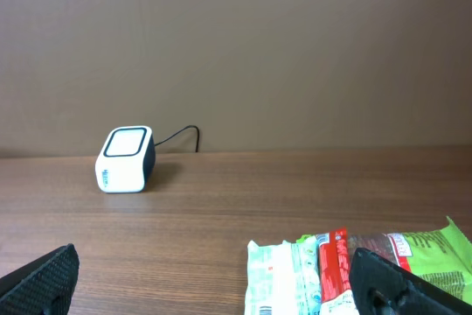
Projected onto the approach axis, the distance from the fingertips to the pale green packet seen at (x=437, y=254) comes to 5.4 in.
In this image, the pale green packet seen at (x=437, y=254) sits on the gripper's right.
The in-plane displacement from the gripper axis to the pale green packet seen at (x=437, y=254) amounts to 8.4 in right and 5.0 in down.
